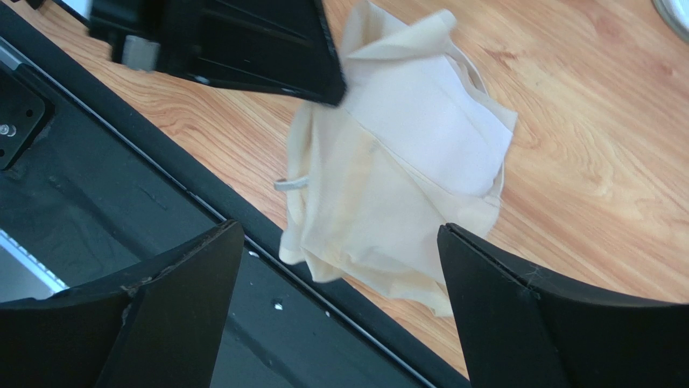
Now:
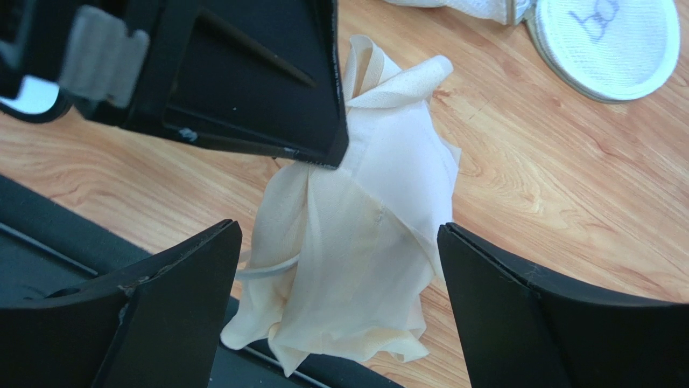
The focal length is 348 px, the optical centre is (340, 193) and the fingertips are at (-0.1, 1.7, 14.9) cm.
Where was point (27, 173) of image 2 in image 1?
[146, 108]
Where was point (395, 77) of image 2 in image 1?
[395, 31]
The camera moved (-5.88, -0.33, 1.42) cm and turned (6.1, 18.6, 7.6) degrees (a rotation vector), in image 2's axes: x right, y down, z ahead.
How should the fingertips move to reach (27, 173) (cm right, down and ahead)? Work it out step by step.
In image 1: (146, 108)
Lens distortion: small
Without the rotation = (146, 108) rotated by (-6.1, -18.6, -7.6) degrees = (-47, 170)
Shift in x = -47 - 27 = -74 px
Pixels from centre = -47 - 340 = -387 px
Depth = (focal length × move right - pixels from centre × move ahead) / shift = (348 × (-5.88) - (-387) × 1.42) / (-74) = (-2046.24 - (-549.54)) / (-74) = -1496.7 / (-74) = 20.2 cm
Right of the camera ≈ -18.4 cm
Down from the camera ≈ -1.1 cm
Offset = (right, down, depth) - fingertips = (-18.4, -1.1, 20.2) - (-0.1, 1.7, 14.9) = (-18.3, -2.8, 5.3) cm
If I closed now, would that point be between the fingertips? no
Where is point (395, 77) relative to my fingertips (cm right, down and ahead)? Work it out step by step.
In image 1: (395, 31)
Lens distortion: small
Without the rotation = (395, 31) rotated by (-6.1, -18.6, -7.6) degrees = (262, 75)
Shift in x = 262 - 395 = -133 px
Pixels from centre = 262 - 340 = -78 px
Depth = (focal length × move right - pixels from centre × move ahead) / shift = (348 × (-5.88) - (-78) × 1.42) / (-133) = (-2046.24 - (-110.76)) / (-133) = -1935.48 / (-133) = 14.6 cm
Right of the camera = (x - centre x) × depth / focal length = (395 - 340) × 14.6 / 348 = 2.3 cm
Down from the camera = (y - centre y) × depth / focal length = (77 - 193) × 14.6 / 348 = -4.9 cm
Offset = (right, down, depth) - fingertips = (2.3, -4.9, 14.6) - (-0.1, 1.7, 14.9) = (2.4, -6.6, -0.3) cm
If I closed now, would that point be between the fingertips? no
